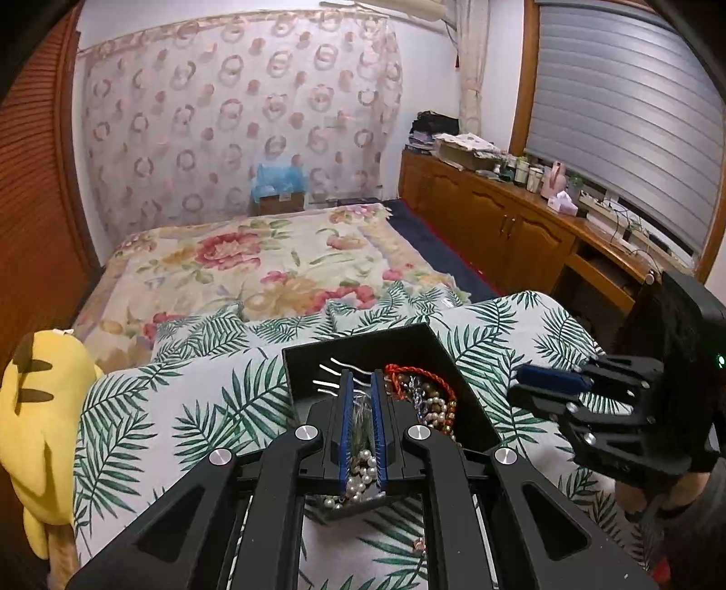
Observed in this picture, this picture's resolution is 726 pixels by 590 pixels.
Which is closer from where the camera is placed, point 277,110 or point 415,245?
point 415,245

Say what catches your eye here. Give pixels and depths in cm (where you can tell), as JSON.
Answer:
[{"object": "red cord", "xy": [422, 379]}, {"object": "black box", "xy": [363, 350], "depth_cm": 23.1}, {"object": "leaf-print cover", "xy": [182, 409], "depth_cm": 20.7}]

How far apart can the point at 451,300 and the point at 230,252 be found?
2.632ft

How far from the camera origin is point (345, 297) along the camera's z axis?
30.84 inches

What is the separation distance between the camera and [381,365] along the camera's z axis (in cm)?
24.7

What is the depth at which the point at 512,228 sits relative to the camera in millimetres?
1280

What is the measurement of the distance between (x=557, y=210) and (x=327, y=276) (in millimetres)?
1149

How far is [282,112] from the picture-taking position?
1473 mm

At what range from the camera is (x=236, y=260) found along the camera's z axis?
920 millimetres

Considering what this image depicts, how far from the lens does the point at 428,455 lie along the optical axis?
0.07 meters

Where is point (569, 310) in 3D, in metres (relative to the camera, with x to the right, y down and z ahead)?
(1.243, 0.011, 1.352)

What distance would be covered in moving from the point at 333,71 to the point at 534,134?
1.42m

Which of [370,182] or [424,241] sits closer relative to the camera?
[424,241]

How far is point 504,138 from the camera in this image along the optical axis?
1513 millimetres

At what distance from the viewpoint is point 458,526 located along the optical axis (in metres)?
0.04

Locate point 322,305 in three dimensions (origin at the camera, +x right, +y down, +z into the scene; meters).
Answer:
(-0.109, -0.010, 0.751)

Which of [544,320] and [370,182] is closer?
[544,320]

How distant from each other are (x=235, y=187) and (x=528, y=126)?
6.770 ft
